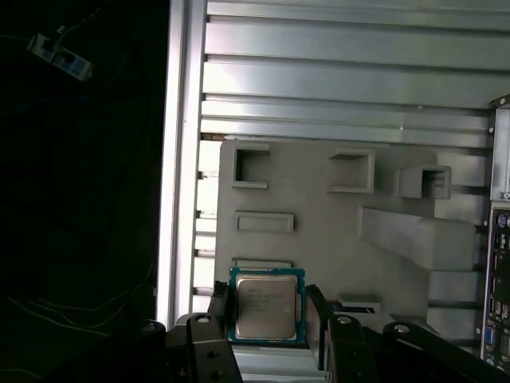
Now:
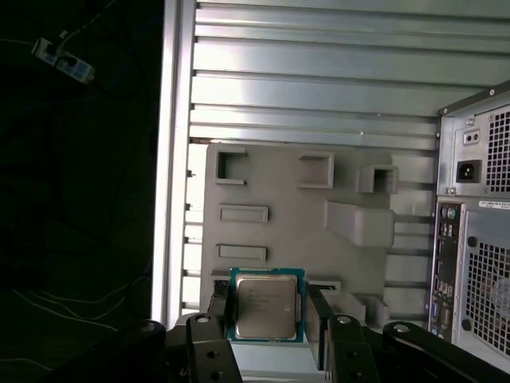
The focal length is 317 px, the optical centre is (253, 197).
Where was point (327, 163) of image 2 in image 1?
[365, 162]
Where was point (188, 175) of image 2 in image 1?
[199, 177]
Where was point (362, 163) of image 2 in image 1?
[403, 164]
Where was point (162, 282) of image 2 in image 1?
[168, 302]
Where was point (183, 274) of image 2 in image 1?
[193, 292]
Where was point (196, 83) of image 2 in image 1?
[208, 70]
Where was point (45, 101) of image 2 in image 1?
[42, 100]
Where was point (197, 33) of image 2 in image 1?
[209, 11]
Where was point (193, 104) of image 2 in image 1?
[204, 95]
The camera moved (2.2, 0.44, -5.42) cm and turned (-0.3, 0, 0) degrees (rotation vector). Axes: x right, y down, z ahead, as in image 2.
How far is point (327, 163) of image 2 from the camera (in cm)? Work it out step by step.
In image 1: (365, 162)
Lens distortion: small
Corrected for the turn = (365, 162) rotated by (0.3, 0, 0) degrees = (365, 160)
Shift in x = 365 − 327 = 38 px
Pixels from centre = 365 − 253 = 112 px
Depth = (focal length × move right − pixels from centre × move ahead) / shift = (317 × 2.2 − 112 × (-5.42)) / 38 = (697.4 − (-607.04)) / 38 = 1304.44 / 38 = 34.3 cm
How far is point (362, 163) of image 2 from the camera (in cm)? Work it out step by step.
In image 1: (403, 164)
Lens distortion: small
Corrected for the turn = (403, 164) rotated by (0.3, 0, 0) degrees = (403, 162)
Shift in x = 403 − 362 = 41 px
Pixels from centre = 403 − 253 = 150 px
Depth = (focal length × move right − pixels from centre × move ahead) / shift = (317 × 2.2 − 150 × (-5.42)) / 41 = (697.4 − (-813)) / 41 = 1510.4 / 41 = 36.8 cm
